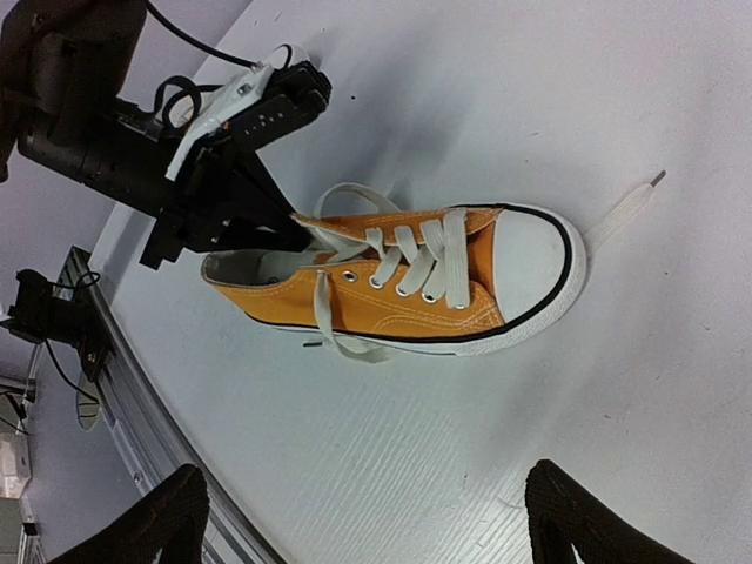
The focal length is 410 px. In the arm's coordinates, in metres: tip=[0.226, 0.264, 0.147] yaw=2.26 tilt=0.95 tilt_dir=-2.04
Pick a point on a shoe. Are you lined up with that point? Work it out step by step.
Shoe: at (400, 295)
Going straight down, the gripper lands at: (496, 450)
Offset right in the picture ≈ -0.038 m
Offset up in the picture ≈ 0.089 m
Picture right, in the arm's axes = (cos(yaw), sin(yaw)) = (cos(2.26), sin(2.26)) = (-0.636, 0.772)
Picture up, in the arm's axes = (-sin(yaw), cos(yaw)) = (-0.772, -0.636)
Move = offset right × picture right + offset up × picture up = -0.038 × (-0.636, 0.772) + 0.089 × (-0.772, -0.636) = (-0.045, -0.086) m
Goal = tip + move = (0.226, 0.264) + (-0.045, -0.086) = (0.181, 0.178) m
Length of the move = √((-0.045)² + (-0.086)²) = 0.097 m
Lined up (within 0.02 m)? 0.097 ≥ 0.02, so no
